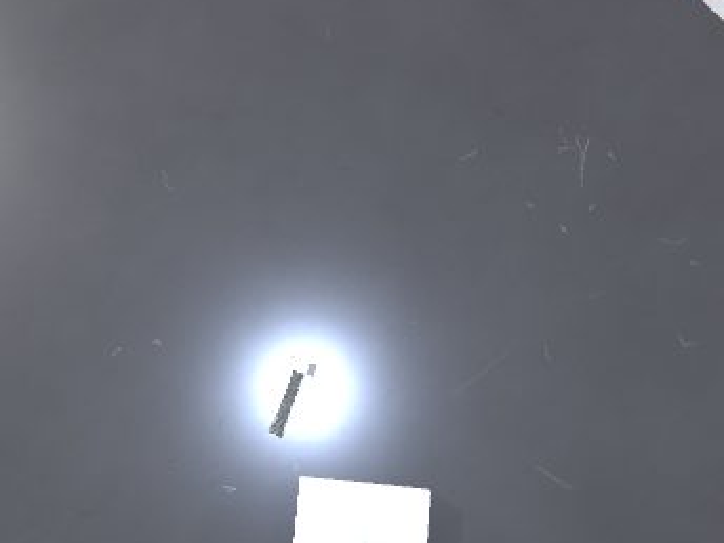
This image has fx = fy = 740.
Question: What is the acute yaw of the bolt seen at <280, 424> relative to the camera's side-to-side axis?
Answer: 70 degrees

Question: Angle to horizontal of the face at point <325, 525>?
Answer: 0 degrees

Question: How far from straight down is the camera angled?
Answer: 10 degrees

